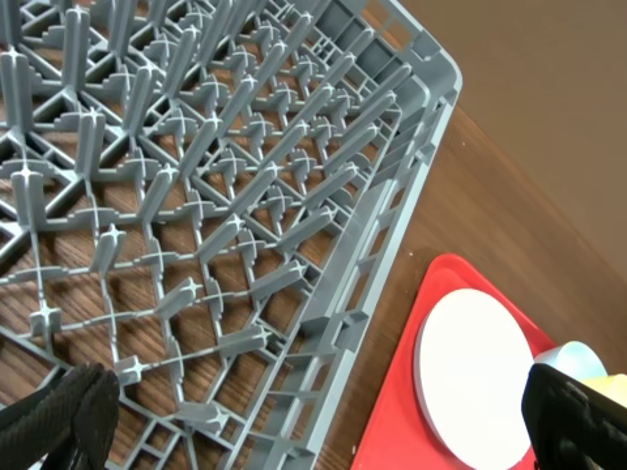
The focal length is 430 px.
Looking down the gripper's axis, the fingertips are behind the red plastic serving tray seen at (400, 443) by 0.20 metres.
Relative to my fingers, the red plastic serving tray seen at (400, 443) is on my right.
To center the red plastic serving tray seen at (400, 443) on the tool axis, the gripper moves 0.07 metres right and 0.27 metres down.
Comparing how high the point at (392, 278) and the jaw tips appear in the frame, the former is higher.
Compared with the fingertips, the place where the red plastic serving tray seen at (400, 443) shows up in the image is lower.
